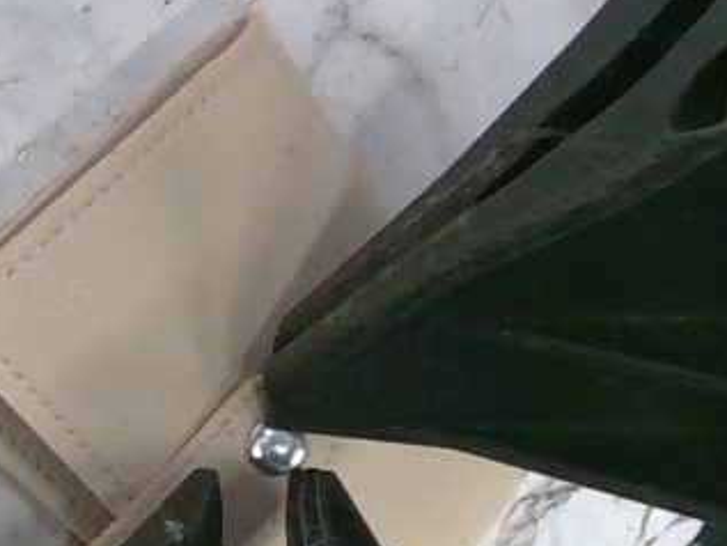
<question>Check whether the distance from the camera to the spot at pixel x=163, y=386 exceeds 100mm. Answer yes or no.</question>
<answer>Yes.</answer>
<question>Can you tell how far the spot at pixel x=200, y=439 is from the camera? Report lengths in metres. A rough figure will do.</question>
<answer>0.16m.</answer>
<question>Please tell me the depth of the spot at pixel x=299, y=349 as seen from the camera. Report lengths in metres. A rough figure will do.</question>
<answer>0.15m.</answer>
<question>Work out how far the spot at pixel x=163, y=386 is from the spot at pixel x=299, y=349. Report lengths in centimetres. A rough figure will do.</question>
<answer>2cm.</answer>
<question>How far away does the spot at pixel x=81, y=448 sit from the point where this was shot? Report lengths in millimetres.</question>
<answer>145mm.</answer>
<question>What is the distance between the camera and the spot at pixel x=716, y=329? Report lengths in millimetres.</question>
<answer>127mm.</answer>
